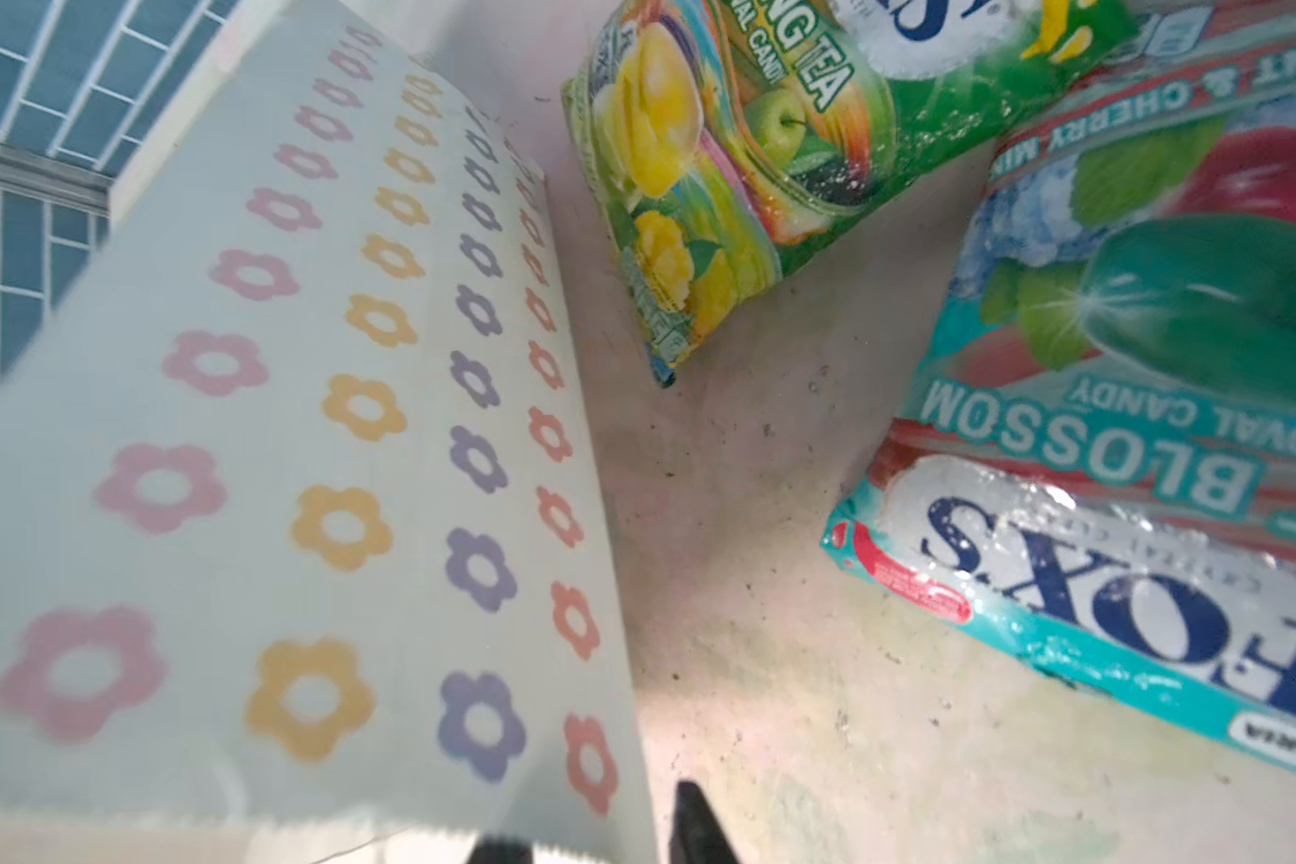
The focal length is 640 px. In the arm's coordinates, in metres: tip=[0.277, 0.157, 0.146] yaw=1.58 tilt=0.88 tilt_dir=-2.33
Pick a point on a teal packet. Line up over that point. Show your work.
Teal packet: at (1194, 447)
Spot straight below the gripper: (583, 818)
Offset right in the picture: about 0.074 m
Offset up in the picture: about 0.053 m
Picture right, in the arm's axes = (cos(yaw), sin(yaw)) = (cos(1.58), sin(1.58)) = (-0.009, 1.000)
Picture up, in the arm's axes = (-sin(yaw), cos(yaw)) = (-1.000, -0.009)
Move = offset right * picture right + offset up * picture up = 0.074 * (-0.009, 1.000) + 0.053 * (-1.000, -0.009) = (-0.054, 0.074) m
Goal = tip + move = (0.277, 0.157) + (-0.054, 0.074) = (0.223, 0.231) m
Length of the move = sqrt((-0.054)^2 + 0.074^2) = 0.092 m
Lined up to begin with (within 0.02 m)? 0.092 >= 0.02, so no
